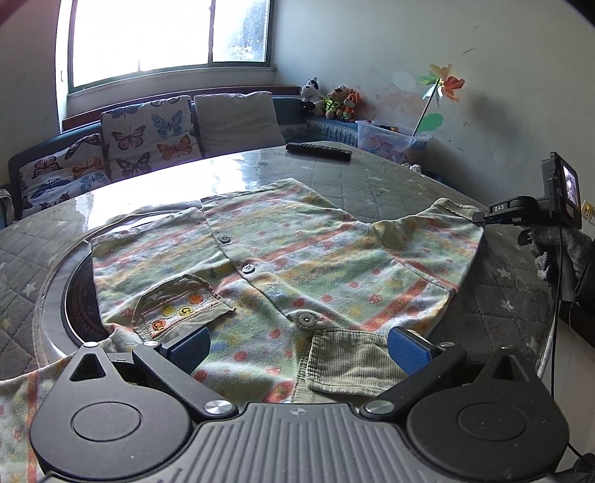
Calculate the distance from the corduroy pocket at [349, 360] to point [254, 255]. 15.7 centimeters.
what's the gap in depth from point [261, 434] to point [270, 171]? 47.1 centimeters.
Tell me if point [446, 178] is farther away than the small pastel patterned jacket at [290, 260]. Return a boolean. True
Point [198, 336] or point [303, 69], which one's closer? Point [198, 336].
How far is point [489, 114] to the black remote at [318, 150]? 128.1 centimeters.
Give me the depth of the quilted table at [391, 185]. 52.0 centimeters.
